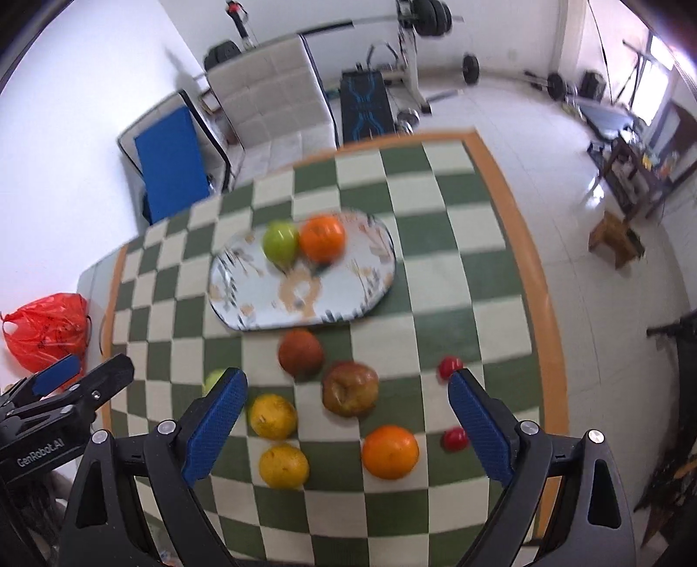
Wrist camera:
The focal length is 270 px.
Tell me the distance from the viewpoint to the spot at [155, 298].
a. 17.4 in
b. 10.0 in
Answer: a.
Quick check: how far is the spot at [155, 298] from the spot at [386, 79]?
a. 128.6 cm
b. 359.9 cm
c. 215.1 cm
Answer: c.
